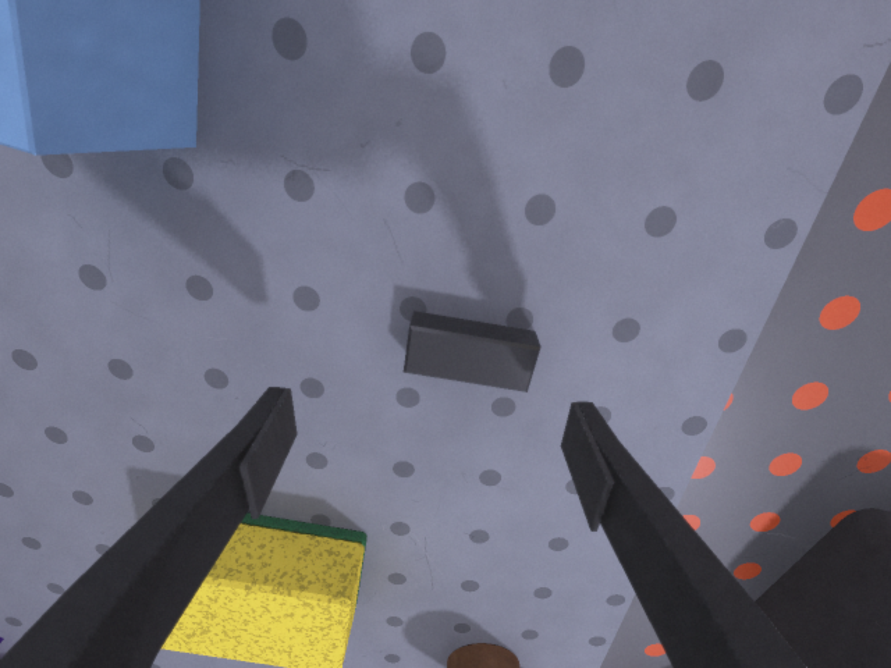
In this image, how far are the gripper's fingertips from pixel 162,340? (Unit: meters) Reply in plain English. About 0.124 meters.
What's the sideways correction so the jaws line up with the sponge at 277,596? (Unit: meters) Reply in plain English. Just about 0.072 meters left.
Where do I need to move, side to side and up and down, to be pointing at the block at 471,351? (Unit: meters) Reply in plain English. That's 0.014 meters right and 0.011 meters up.
